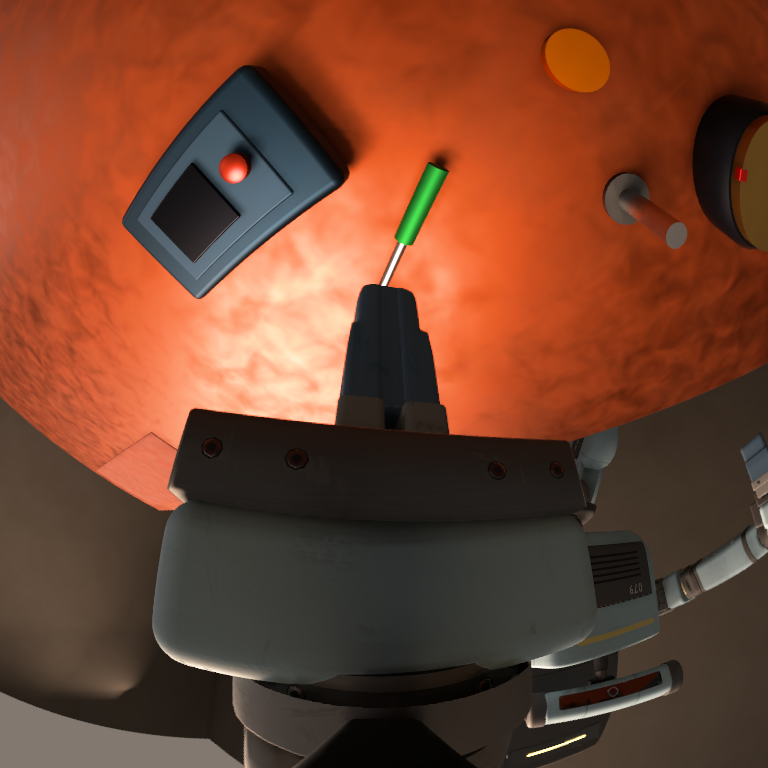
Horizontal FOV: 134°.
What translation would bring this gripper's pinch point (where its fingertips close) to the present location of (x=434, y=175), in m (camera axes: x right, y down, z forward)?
(0.044, -0.148, 0.102)

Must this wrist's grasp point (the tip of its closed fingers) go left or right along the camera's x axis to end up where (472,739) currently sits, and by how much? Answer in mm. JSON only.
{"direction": "right", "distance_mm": 16}

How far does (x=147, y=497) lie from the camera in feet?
3.973

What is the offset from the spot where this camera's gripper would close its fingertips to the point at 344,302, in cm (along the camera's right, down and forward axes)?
(-4.3, -6.9, 23.6)

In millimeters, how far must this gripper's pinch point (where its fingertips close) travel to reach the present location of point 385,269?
211

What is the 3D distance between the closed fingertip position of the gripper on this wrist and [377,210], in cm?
20.6

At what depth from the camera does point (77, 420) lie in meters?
0.725

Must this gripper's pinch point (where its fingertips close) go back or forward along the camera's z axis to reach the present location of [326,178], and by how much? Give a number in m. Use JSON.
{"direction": "forward", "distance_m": 0.091}

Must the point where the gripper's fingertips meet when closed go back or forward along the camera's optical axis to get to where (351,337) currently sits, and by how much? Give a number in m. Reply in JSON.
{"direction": "back", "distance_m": 0.035}

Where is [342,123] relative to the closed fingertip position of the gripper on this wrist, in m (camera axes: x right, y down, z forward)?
(-0.034, -0.199, 0.088)

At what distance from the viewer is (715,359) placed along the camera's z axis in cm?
34.7

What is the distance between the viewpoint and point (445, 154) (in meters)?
0.233

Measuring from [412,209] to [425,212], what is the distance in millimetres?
12

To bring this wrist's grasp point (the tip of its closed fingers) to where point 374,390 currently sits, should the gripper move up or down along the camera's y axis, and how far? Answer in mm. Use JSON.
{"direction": "down", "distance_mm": 26}

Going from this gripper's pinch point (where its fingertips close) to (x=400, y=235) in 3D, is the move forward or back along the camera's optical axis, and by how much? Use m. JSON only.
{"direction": "forward", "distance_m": 0.152}

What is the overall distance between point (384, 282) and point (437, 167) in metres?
0.131

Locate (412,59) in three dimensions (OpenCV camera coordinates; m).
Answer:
(0.023, -0.258, 0.170)

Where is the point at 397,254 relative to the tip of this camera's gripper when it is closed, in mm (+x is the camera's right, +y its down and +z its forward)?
(15, -101, 171)

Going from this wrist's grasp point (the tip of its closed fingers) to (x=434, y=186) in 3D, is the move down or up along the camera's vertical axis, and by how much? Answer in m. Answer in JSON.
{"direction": "up", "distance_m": 0.142}
